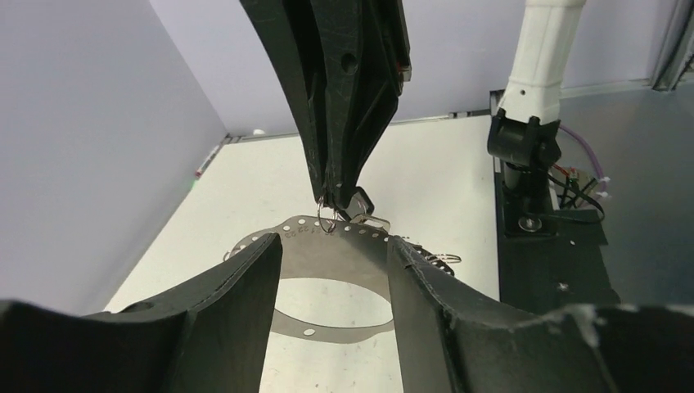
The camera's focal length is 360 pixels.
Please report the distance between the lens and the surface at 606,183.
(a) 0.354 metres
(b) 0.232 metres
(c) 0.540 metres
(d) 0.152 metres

(c)

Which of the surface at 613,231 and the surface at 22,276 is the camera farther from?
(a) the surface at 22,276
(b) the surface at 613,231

(a)

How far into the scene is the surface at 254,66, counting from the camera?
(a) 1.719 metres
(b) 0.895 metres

(b)

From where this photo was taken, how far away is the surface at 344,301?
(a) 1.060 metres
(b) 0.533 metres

(b)

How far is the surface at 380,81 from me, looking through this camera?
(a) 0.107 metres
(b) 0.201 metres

(b)

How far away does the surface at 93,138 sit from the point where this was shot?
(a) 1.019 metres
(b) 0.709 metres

(b)

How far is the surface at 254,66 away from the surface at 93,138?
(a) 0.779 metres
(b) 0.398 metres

(b)

